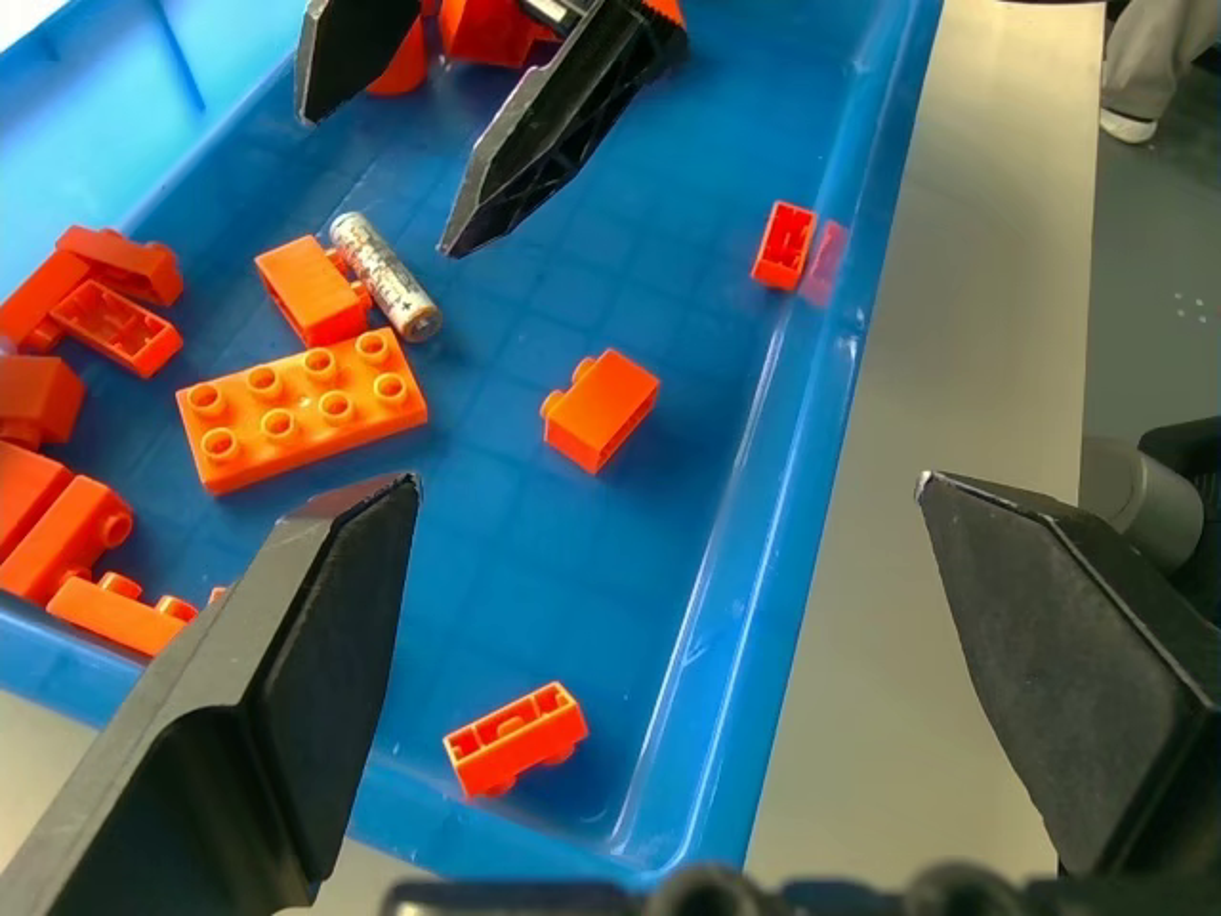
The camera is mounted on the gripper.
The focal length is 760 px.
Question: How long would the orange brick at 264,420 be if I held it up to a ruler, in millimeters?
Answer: 57

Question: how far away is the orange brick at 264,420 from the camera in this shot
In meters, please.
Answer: 0.189

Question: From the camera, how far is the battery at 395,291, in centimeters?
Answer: 21.3

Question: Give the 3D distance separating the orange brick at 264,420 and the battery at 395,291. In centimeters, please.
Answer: 5.2

